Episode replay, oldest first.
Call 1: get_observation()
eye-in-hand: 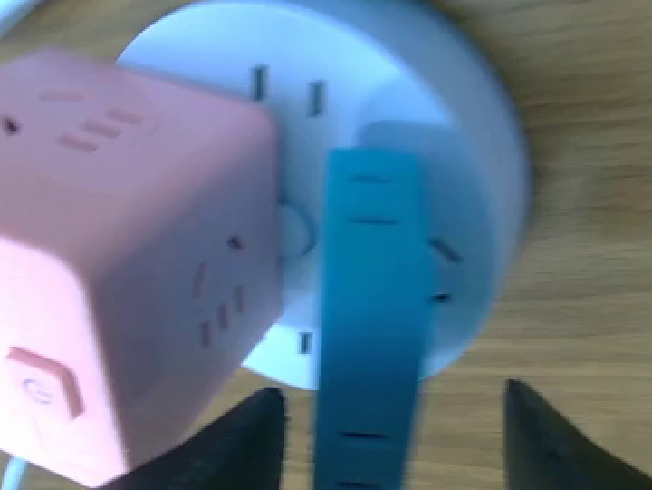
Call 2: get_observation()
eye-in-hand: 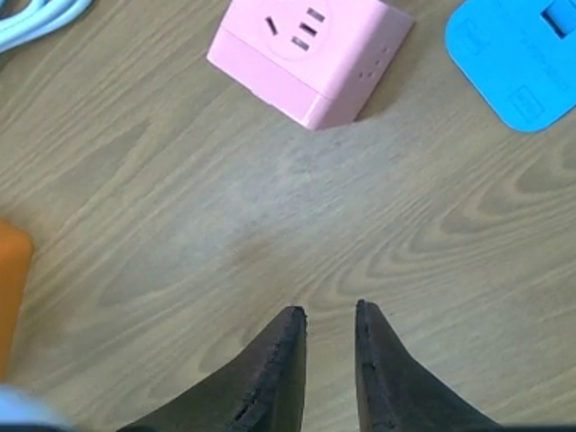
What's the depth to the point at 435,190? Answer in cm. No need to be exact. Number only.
30
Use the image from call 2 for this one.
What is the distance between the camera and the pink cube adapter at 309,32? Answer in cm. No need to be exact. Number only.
25
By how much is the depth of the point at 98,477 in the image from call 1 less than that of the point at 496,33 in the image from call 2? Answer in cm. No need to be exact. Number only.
13
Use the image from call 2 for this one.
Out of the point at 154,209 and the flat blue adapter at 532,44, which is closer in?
flat blue adapter at 532,44
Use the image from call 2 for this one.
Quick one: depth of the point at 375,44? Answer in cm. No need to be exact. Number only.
26
